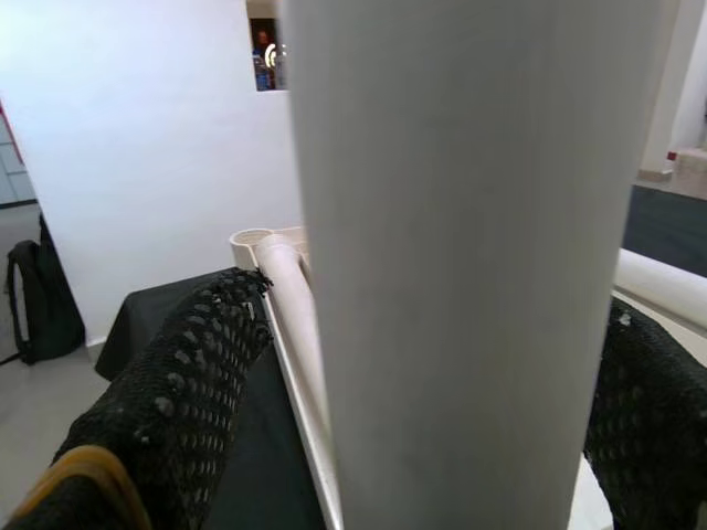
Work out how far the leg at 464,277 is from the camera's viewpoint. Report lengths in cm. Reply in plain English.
The leg at 464,277 appears at a camera distance of 5.5 centimeters.
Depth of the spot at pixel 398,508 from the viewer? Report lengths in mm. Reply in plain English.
Relative to the camera, the spot at pixel 398,508 sits at a depth of 65 millimeters.
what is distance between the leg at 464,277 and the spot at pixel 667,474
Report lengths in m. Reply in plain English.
Measured in 3D, the distance from the leg at 464,277 to the spot at pixel 667,474 is 0.040 meters.
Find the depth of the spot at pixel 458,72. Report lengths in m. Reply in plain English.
The distance from the camera to the spot at pixel 458,72 is 0.048 meters.
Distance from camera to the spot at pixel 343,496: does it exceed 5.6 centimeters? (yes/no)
yes
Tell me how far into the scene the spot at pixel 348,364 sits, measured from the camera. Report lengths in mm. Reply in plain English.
The spot at pixel 348,364 sits 62 millimeters from the camera.
